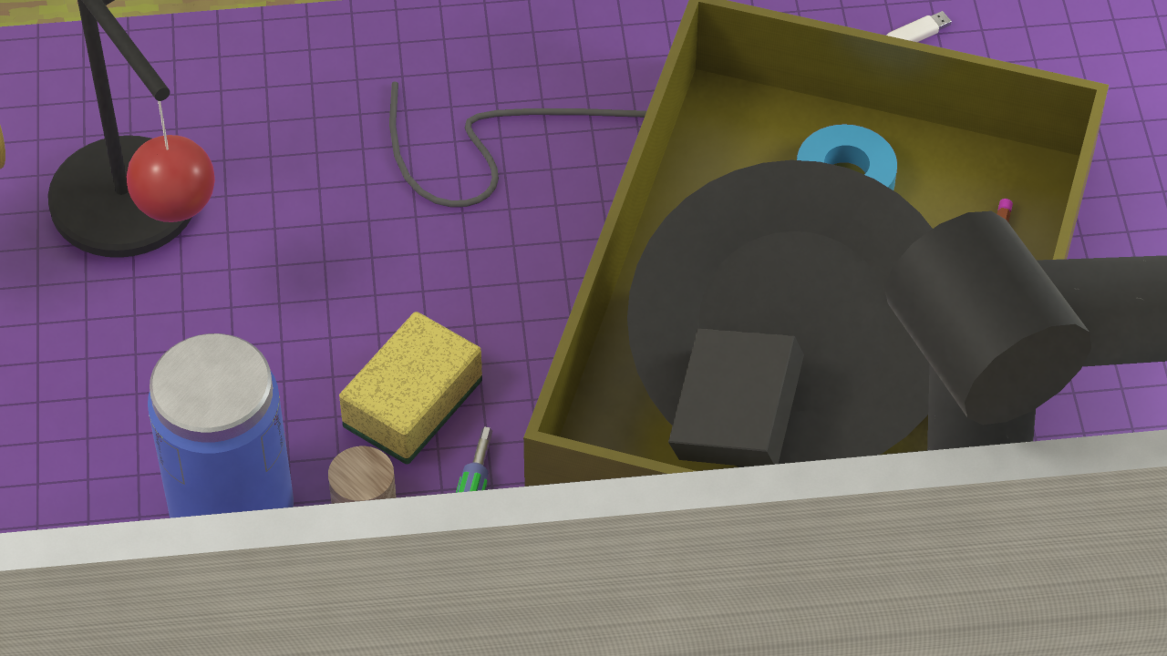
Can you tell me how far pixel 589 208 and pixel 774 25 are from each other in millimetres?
185

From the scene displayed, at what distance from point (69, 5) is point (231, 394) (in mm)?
1715

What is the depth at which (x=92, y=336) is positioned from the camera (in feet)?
6.616

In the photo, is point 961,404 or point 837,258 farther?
point 837,258

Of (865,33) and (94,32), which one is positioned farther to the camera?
(865,33)

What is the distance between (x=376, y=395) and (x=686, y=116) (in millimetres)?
344

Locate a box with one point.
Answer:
(737,398)

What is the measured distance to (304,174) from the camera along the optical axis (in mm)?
2102

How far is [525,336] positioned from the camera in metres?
2.018

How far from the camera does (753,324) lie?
1.938 metres

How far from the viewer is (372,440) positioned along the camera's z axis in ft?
6.430

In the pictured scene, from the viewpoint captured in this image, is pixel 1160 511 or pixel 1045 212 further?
pixel 1045 212

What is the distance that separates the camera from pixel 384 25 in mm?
2187

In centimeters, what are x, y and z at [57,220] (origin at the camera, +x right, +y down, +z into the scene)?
(-36.5, -7.4, 206.0)

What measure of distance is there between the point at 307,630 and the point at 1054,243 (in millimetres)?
839

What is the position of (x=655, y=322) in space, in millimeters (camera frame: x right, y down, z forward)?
(47, -4, 1935)

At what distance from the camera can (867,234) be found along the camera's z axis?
194.8 cm

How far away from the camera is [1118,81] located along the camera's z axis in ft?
7.073
